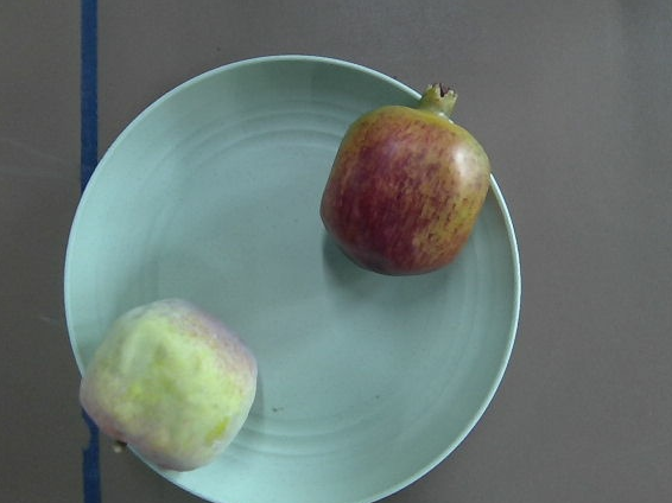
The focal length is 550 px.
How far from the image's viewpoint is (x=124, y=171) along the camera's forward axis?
0.948 feet

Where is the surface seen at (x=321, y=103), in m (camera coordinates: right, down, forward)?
(-0.008, -0.079, 0.293)

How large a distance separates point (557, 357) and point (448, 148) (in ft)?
0.455

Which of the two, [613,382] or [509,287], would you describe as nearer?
[509,287]

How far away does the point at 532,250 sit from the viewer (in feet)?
0.963

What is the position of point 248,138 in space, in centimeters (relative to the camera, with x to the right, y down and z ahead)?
(-4.8, -6.2, 30.0)

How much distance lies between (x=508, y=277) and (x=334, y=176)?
10.1 centimetres

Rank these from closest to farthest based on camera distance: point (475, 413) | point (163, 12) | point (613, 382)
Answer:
1. point (475, 413)
2. point (613, 382)
3. point (163, 12)

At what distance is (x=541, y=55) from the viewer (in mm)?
295

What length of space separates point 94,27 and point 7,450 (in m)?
0.249

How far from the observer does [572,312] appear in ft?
0.956

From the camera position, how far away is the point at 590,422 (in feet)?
0.951

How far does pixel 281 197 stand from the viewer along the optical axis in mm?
301

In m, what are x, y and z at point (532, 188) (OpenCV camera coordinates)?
(0.105, -0.034, 0.294)

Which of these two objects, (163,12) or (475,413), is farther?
(163,12)

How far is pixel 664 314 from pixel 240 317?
22.5cm

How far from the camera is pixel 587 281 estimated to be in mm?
291

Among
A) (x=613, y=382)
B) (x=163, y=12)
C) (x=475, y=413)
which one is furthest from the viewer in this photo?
(x=163, y=12)

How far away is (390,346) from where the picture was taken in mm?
294

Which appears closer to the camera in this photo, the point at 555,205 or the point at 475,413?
the point at 475,413

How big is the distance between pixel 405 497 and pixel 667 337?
6.39 inches

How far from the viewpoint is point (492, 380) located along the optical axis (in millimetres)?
267

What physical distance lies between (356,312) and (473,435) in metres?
0.090
